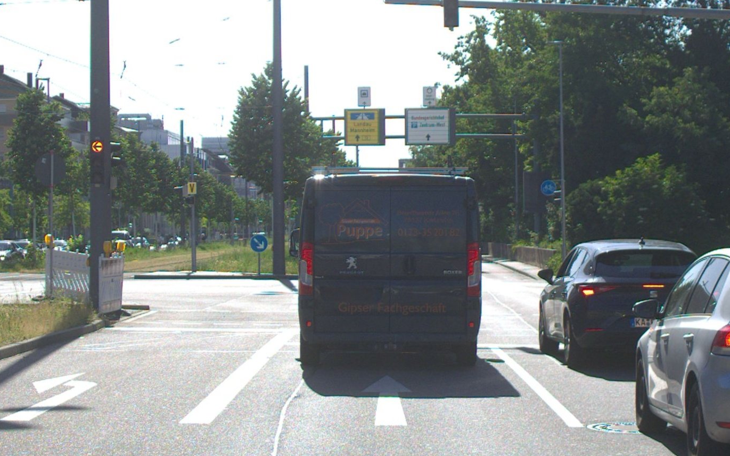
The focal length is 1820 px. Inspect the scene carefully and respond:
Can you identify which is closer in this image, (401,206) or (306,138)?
(401,206)

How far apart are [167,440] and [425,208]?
7.27 metres

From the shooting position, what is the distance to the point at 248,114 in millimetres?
68745

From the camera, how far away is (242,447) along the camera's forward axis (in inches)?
516

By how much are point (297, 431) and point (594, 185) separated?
202ft

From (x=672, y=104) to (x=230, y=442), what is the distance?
5912 cm

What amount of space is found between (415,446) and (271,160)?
55.7 metres

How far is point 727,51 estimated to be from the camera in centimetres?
7895

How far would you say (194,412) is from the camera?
50.7 ft

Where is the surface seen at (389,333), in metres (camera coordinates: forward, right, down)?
(20.08, 0.27, 1.16)

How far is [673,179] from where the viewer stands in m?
67.0

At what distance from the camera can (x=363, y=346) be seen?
21.0 m

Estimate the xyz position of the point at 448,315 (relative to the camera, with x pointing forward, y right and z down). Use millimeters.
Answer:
(20089, 917, 960)

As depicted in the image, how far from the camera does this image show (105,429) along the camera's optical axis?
46.0ft

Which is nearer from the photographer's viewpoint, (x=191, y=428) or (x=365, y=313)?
(x=191, y=428)

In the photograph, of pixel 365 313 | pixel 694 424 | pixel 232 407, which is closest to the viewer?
pixel 694 424

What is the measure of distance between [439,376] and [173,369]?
2.90 m

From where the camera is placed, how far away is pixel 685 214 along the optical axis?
220 feet

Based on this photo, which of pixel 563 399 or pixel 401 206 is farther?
pixel 401 206

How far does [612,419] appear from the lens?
597 inches

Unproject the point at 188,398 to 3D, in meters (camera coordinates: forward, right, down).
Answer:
(16.61, -1.61, 1.55)

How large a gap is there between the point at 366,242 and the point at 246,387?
9.26 feet

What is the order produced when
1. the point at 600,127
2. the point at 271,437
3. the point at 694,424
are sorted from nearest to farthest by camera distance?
the point at 694,424, the point at 271,437, the point at 600,127
